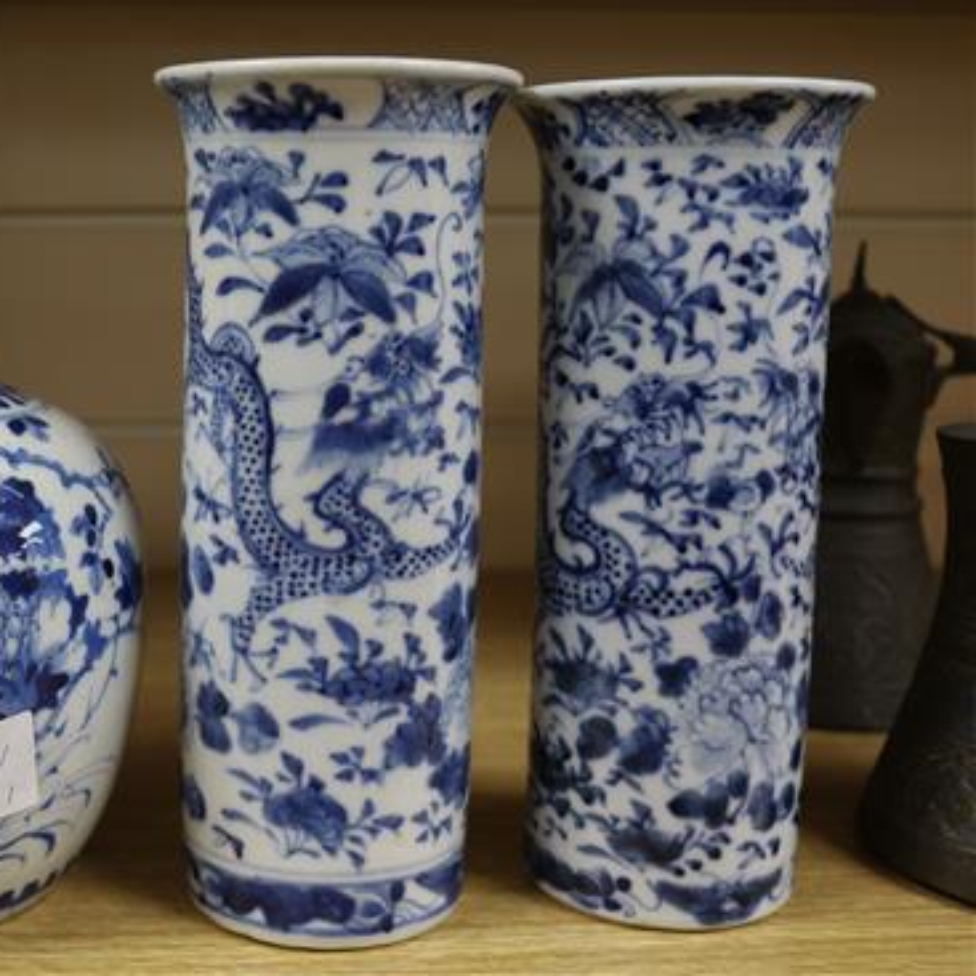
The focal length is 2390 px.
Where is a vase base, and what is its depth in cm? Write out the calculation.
Position in the image: (325, 902)
Edges: (195, 900), (456, 902)
Apparent span = √((456 - 195)² + (902 - 900)²) = 261 px
Physical span ≈ 7.5 cm
Distance from the camera = focal length · physical span / apparent span = 2390 · 7.5 / 261 = 68.7 cm
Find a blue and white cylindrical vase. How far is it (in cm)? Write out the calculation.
Position in the image: (328, 490)
Edges: (320, 945), (336, 59)
Apparent span = √((336 - 320)² + (945 - 59)²) = 886 px
Physical span ≈ 24.7 cm
Distance from the camera = focal length · physical span / apparent span = 2390 · 24.7 / 886 = 66.6 cm
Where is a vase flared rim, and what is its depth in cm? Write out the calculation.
Position in the image: (341, 70)
Edges: (155, 73), (522, 75)
Apparent span = √((522 - 155)² + (75 - 73)²) = 367 px
Physical span ≈ 9.9 cm
Distance from the camera = focal length · physical span / apparent span = 2390 · 9.9 / 367 = 64.5 cm
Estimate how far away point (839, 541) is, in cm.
85.0
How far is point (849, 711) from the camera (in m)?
0.855
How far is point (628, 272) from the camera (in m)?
0.675
